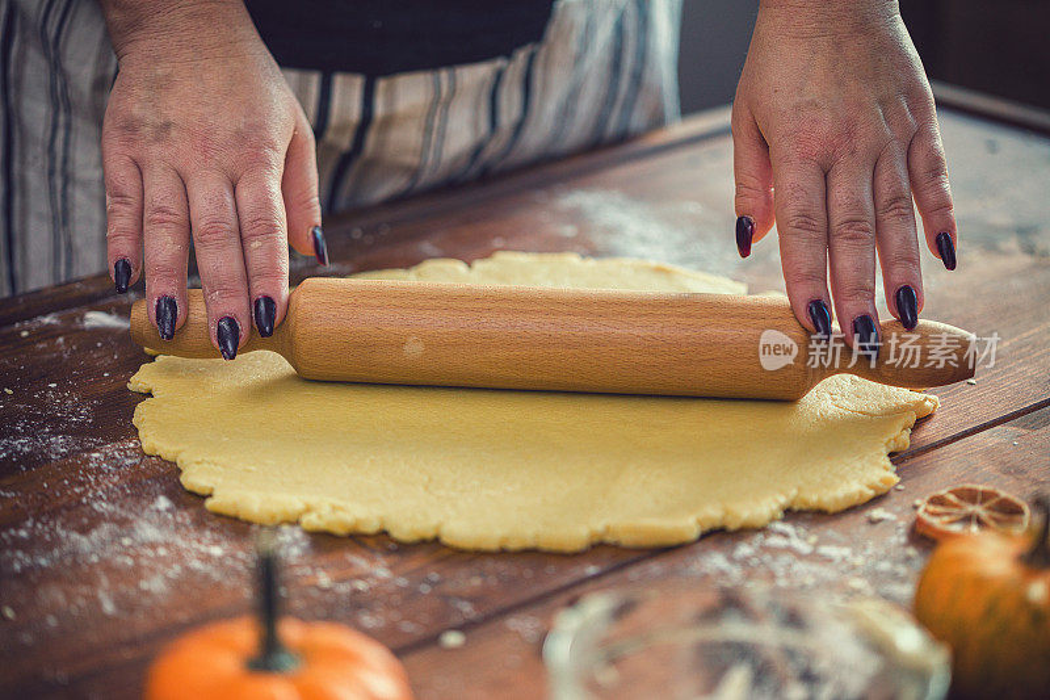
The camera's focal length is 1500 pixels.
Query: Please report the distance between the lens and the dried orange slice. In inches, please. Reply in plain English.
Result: The dried orange slice sits 25 inches from the camera.
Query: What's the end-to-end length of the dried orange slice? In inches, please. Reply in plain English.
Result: The longest measurement of the dried orange slice is around 2 inches.
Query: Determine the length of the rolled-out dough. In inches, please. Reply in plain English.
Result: Measured end to end, the rolled-out dough is approximately 14 inches.
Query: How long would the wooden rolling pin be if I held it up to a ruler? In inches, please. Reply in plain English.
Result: Physically, the wooden rolling pin is about 16 inches in length.
